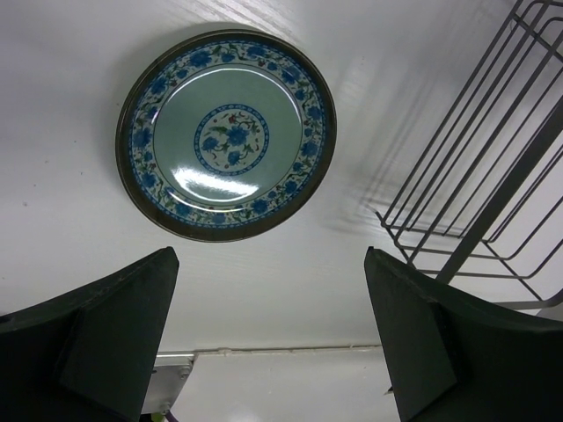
the dish rack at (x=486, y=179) left or right of hand: right
end effector lateral offset to the teal plate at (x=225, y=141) (metres; count right as positive): -0.034
remaining stroke from the fingertips to the dish rack (metres): 0.192
the teal plate approach depth from the fingertips (metres): 0.110
